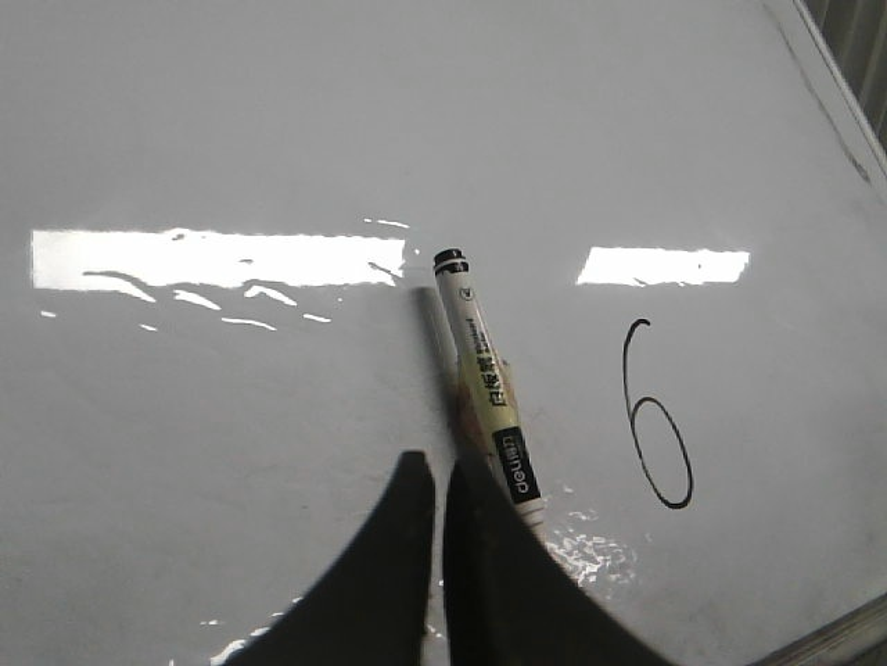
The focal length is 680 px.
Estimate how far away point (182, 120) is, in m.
0.275
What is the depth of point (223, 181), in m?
0.276
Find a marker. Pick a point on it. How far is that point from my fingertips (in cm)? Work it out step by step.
Where the fingertips would meet: at (442, 499), depth ≈ 11.6 cm
Marker: at (481, 371), depth ≈ 27.5 cm
Ahead = object depth - fingertip depth = 27.5 - 11.6 = 15.9 cm
Right of the fingertips ≈ 1.5 cm
Down from the fingertips ≈ -0.6 cm
Total distance = sqrt(ahead^2 + right^2 + down^2) = sqrt(15.9^2 + 1.5^2 + (-0.6)^2) = 16.0 cm
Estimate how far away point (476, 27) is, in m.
0.393
